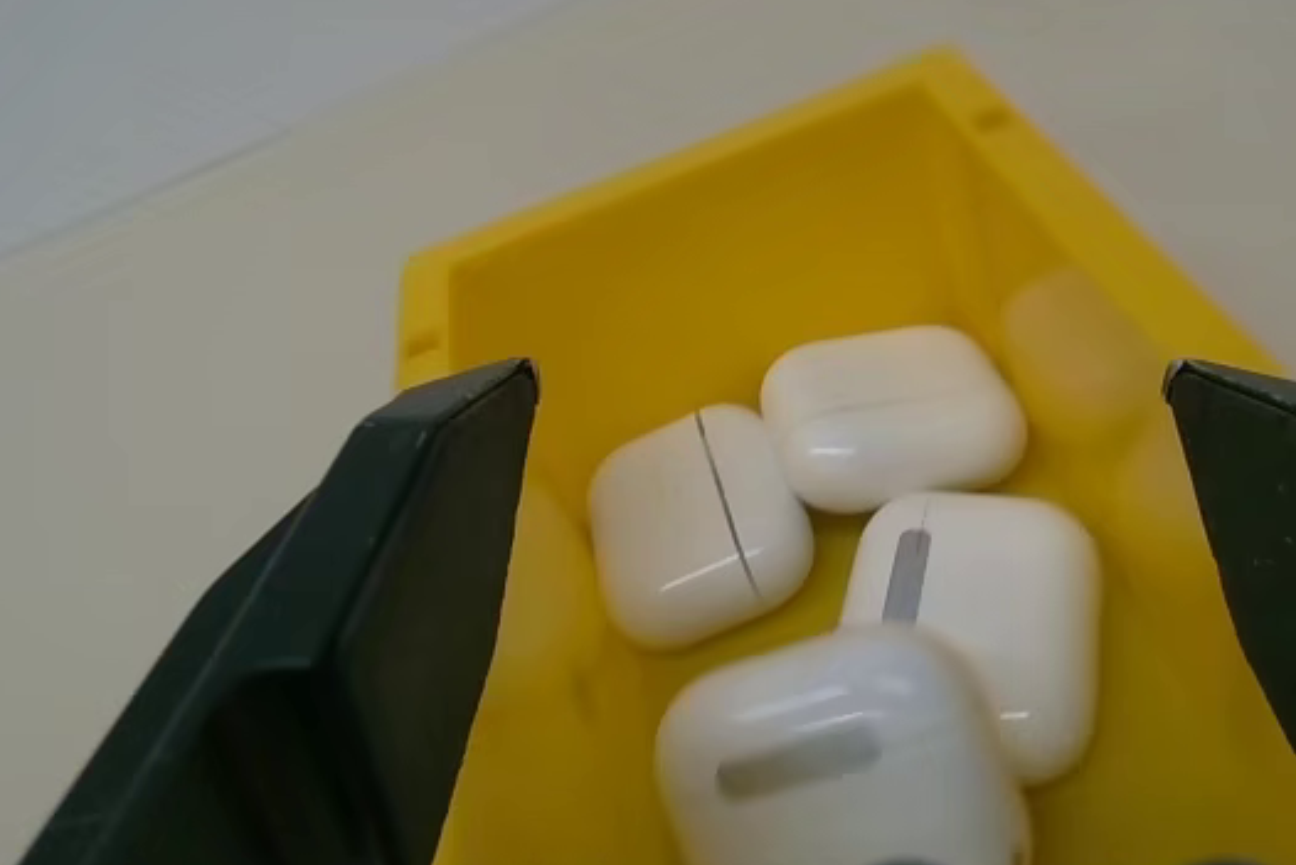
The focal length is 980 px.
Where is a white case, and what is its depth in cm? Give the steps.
Position in the image: (991, 572)
Opposite edges: (886, 506), (1095, 691)
Span in the image = √((1095 − 886)² + (691 − 506)²) = 279 px
Real span ≈ 4.7 cm
Distance = focal length × real span ÷ span in the image = 980 × 4.7 ÷ 279 = 16.5 cm
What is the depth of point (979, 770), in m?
0.137
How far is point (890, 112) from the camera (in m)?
0.184
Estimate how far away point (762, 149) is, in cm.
18.3
